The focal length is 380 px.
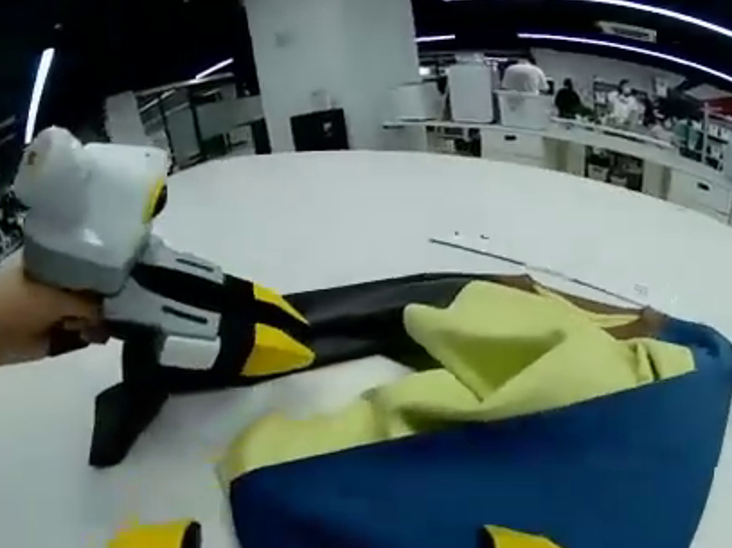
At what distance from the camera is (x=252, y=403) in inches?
9.05

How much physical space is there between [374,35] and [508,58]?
128.05 inches

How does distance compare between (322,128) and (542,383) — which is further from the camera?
(322,128)

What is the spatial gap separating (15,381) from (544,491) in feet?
1.585

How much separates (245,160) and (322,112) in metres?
1.289

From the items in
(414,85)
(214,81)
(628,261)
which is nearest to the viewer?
(628,261)

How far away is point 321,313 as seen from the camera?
0.955ft

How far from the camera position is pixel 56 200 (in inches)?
4.96

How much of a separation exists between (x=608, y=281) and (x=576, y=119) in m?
5.071

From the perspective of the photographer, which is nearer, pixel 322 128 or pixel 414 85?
pixel 414 85

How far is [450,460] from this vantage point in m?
0.141

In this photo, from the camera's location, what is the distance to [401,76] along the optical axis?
114.37 inches

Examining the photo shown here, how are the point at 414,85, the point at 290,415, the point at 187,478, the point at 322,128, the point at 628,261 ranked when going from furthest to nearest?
the point at 322,128, the point at 414,85, the point at 628,261, the point at 290,415, the point at 187,478

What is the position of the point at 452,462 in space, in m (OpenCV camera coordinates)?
(0.038, 0.077, 0.140)

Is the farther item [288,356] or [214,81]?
[214,81]

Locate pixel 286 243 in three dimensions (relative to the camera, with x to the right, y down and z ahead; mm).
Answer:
(-103, -42, 493)

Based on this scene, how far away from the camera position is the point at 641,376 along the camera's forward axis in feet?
0.569

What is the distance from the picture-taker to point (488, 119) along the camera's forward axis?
83.57 inches

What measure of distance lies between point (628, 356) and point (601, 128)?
4902mm

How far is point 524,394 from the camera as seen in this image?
15.4cm

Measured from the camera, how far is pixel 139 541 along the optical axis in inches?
2.62

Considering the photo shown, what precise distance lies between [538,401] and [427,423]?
0.053 metres

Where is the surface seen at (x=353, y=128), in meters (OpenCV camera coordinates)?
(-0.073, -1.098, 2.691)
